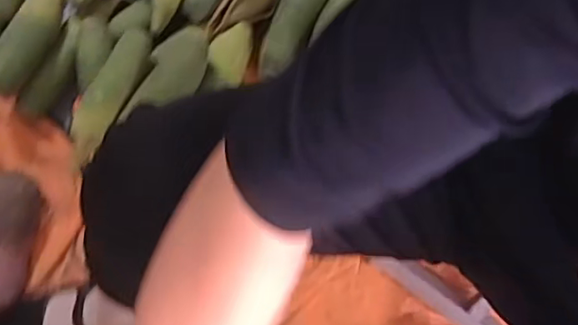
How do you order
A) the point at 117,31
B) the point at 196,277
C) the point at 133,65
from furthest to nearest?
the point at 117,31 > the point at 133,65 > the point at 196,277

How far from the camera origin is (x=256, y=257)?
0.278m

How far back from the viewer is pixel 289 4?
2.439 feet

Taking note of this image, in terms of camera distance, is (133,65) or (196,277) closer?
(196,277)

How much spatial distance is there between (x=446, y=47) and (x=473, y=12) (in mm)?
16

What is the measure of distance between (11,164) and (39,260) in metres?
0.145

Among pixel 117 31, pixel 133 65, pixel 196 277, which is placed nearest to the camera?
pixel 196 277

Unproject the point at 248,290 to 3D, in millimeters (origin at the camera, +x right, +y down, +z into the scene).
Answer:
(-21, 61, 279)

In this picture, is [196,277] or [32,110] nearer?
[196,277]

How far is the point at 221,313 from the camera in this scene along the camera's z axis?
11.01 inches

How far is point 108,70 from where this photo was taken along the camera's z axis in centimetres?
71.0

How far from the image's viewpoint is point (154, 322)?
28.3 centimetres

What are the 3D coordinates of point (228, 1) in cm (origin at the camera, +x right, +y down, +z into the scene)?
(-8.7, -23.1, 77.9)

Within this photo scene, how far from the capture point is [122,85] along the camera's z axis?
720 millimetres

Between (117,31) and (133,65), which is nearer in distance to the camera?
(133,65)

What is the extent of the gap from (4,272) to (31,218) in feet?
0.232

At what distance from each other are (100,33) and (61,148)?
0.578 feet

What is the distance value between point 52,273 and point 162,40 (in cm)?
35.1

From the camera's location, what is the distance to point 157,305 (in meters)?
0.283

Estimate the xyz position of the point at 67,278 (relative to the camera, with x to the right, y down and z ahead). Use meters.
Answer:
(-0.289, 0.149, 0.727)

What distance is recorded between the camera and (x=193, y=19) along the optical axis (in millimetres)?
796

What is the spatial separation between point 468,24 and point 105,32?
0.654 m

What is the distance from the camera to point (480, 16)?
0.661ft
